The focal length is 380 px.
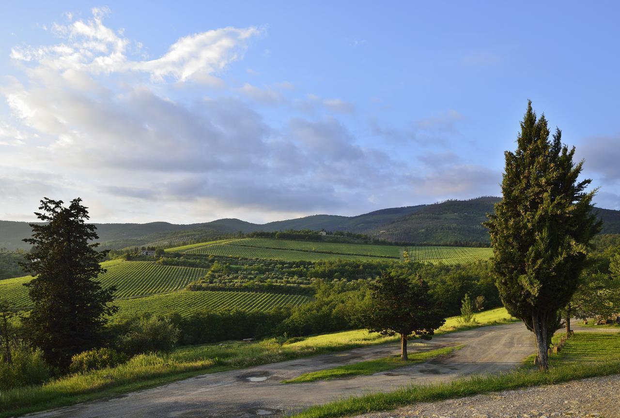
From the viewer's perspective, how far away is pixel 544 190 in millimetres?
16547

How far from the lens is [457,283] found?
75250mm

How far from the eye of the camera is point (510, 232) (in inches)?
660

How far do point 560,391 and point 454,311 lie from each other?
67641mm

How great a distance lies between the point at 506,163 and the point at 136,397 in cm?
2095

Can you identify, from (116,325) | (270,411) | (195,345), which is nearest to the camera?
(270,411)

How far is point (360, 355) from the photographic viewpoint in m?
31.9

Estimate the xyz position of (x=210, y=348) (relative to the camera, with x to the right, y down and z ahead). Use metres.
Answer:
(-10.38, 14.64, 39.34)

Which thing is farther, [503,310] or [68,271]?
[503,310]

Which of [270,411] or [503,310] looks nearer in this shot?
[270,411]

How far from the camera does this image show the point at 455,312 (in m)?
74.5

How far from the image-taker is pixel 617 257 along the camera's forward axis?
5100 cm

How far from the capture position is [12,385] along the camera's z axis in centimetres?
2067

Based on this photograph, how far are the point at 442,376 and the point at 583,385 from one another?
11203 mm

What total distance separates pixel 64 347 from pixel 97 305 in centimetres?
351

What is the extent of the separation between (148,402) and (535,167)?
20307mm

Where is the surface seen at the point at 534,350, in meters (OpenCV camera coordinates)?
(17.46, 11.03, 29.14)

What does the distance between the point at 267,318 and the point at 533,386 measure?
62.2m

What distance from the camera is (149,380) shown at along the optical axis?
2180cm

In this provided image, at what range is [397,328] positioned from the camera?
94.9 ft

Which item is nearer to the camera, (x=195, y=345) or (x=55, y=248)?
(x=55, y=248)

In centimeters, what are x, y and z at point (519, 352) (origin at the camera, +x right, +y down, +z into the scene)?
(1638, 1123, 2938)

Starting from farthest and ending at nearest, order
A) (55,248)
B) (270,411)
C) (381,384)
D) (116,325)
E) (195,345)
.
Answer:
(195,345) → (116,325) → (55,248) → (381,384) → (270,411)
